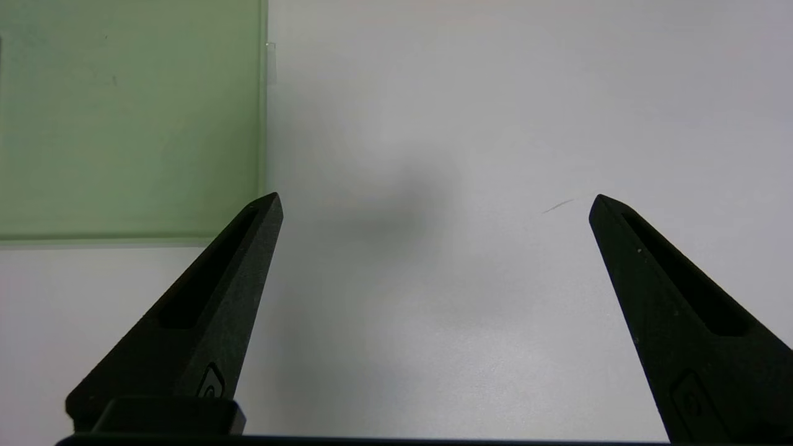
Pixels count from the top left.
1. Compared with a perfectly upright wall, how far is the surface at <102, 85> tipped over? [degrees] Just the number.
89
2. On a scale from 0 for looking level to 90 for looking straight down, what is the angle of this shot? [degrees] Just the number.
85
